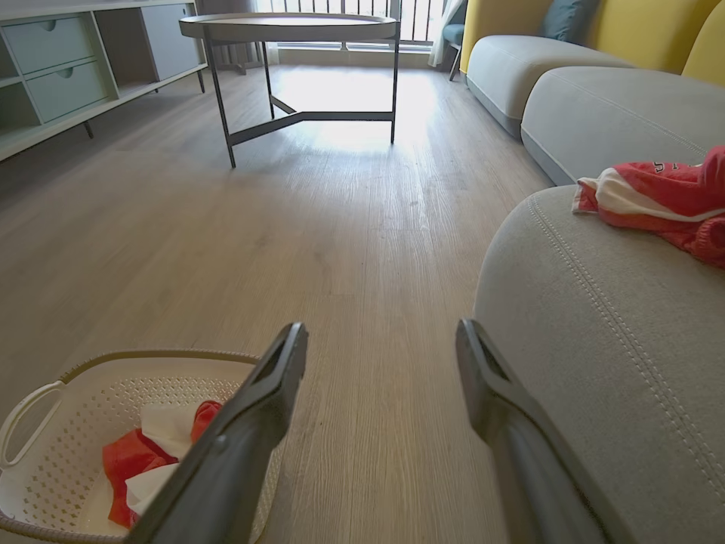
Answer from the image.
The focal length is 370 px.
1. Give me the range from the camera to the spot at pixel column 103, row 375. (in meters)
0.493 m
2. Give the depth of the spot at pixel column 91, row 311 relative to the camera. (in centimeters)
80.1 cm
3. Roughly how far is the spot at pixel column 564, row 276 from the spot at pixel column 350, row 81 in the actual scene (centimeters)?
267.6 cm
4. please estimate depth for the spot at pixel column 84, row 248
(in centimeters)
98.9 cm
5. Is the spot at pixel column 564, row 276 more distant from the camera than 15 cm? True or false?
True
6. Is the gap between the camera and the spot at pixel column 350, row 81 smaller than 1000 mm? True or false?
False
